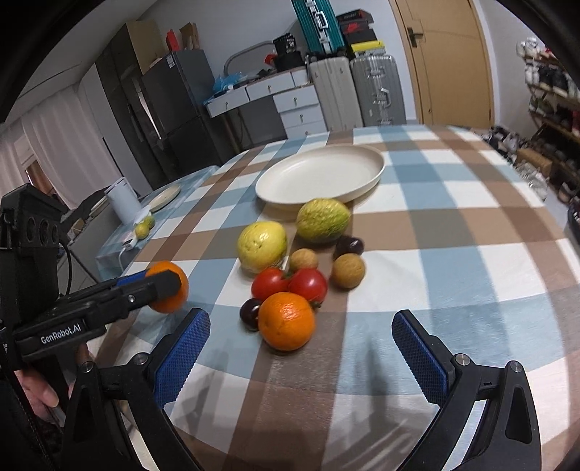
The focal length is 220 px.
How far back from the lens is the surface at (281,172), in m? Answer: 0.373
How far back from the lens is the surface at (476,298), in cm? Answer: 13.4
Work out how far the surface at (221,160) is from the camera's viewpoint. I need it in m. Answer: 1.958
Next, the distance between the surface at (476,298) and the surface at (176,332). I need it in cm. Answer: 20.4
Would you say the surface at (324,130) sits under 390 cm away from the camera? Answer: Yep.
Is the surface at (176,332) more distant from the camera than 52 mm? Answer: Yep.
